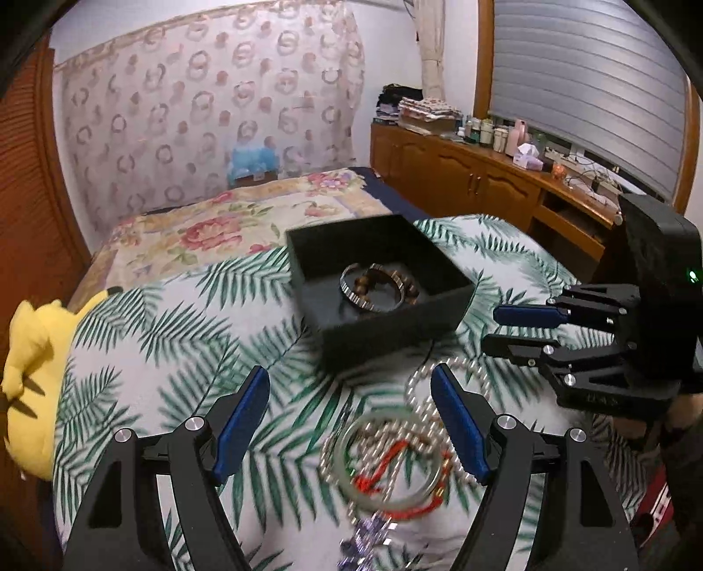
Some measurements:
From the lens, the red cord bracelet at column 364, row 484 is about 13 cm away.
